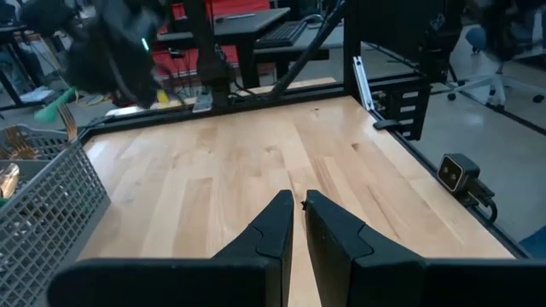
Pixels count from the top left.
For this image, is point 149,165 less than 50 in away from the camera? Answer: yes
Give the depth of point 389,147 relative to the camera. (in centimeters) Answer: Point 389,147 sits about 56 cm away.
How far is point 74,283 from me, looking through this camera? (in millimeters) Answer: 36 mm, roughly.
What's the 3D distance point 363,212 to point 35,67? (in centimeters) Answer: Roughly 524 cm.
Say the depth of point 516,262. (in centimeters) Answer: 3 cm.
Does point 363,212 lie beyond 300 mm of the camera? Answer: yes
